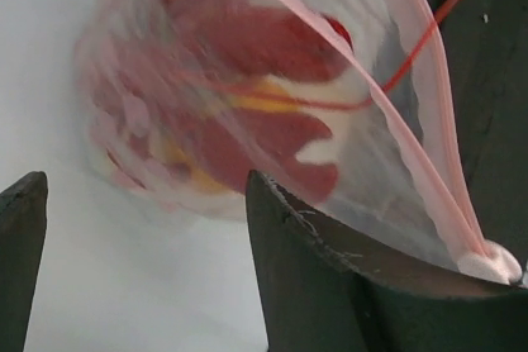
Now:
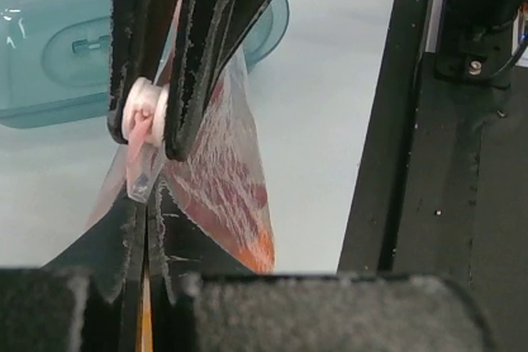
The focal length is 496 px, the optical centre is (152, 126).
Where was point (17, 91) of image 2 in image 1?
out of view
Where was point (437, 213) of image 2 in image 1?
[483, 17]
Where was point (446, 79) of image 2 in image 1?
out of view
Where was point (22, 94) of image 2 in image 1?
out of view
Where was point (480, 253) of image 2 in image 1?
[520, 60]
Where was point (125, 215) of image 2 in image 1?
on the gripper
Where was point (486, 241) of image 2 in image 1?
out of view
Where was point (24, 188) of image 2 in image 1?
out of view
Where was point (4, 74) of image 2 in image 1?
out of view
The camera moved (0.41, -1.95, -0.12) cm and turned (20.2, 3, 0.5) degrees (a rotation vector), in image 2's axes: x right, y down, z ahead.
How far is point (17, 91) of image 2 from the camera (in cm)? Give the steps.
Match in image 1: out of view, so can't triangulate
Depth ≈ 56.9 cm
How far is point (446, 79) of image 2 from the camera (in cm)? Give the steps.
Match in image 1: out of view, so can't triangulate
Depth ≈ 51.2 cm
